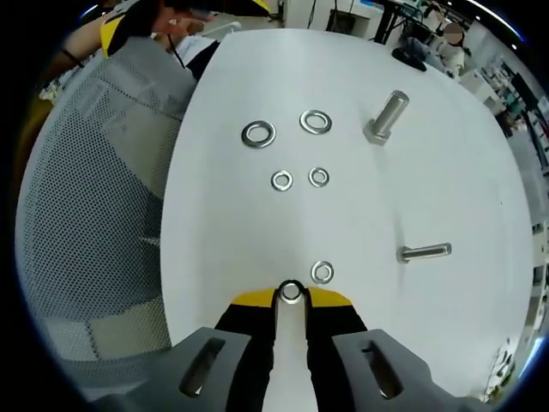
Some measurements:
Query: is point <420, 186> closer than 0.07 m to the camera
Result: no
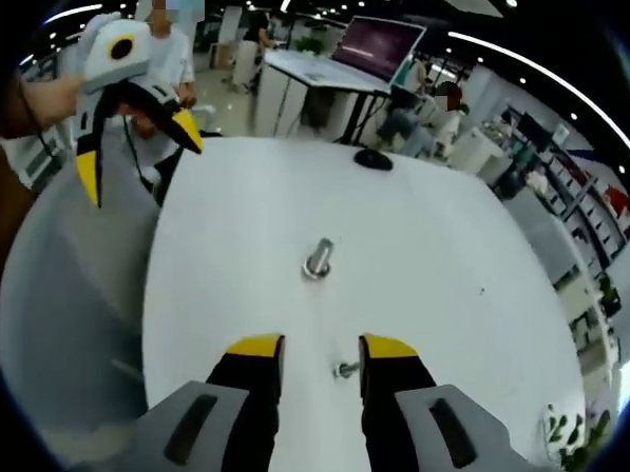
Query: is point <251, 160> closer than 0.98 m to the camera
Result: yes
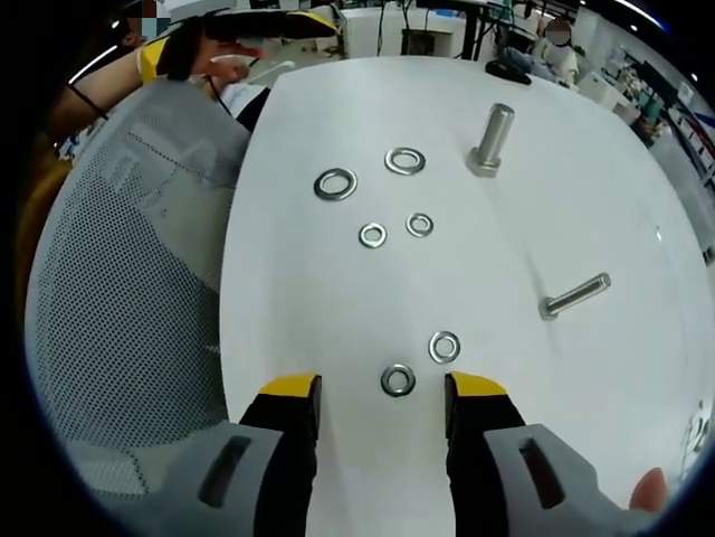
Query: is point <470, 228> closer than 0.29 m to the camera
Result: yes
